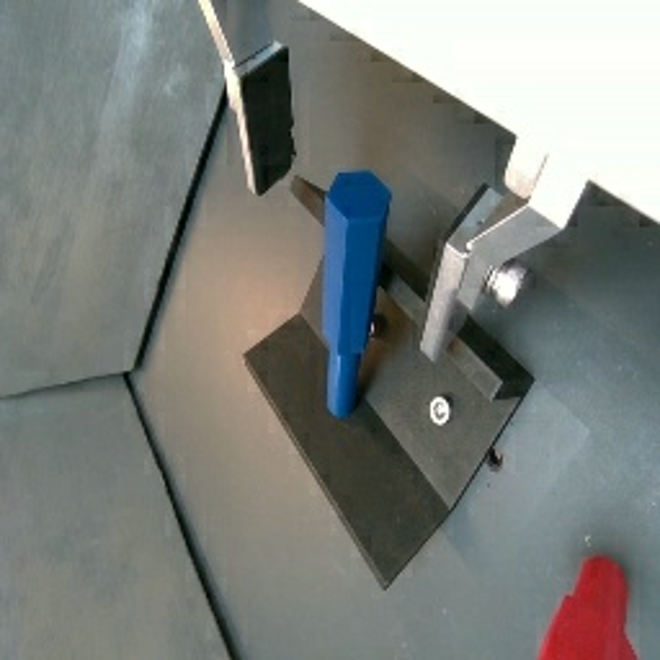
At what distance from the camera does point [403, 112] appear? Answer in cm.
21.6 centimeters.
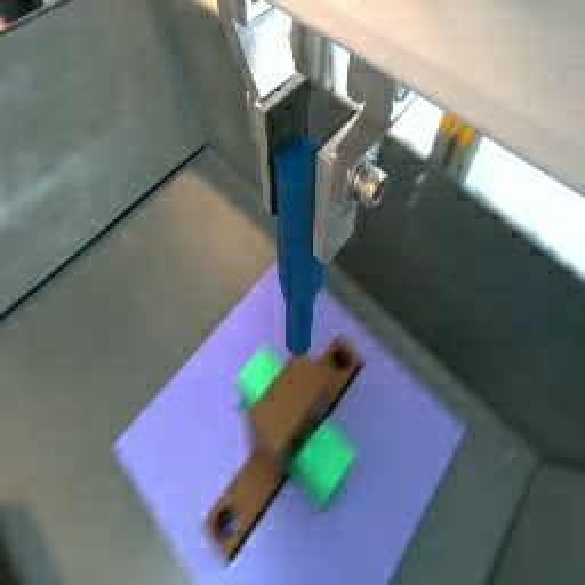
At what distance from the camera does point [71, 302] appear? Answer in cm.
44.6 centimeters.
